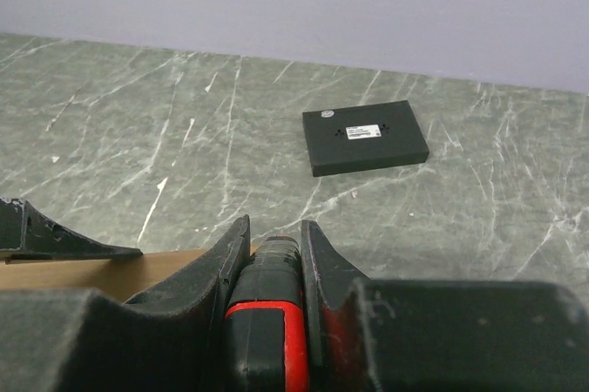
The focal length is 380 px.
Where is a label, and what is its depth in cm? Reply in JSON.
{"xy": [357, 132], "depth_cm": 52.7}
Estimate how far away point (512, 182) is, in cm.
50.3
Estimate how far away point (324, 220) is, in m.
0.479
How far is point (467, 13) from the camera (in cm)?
53.6
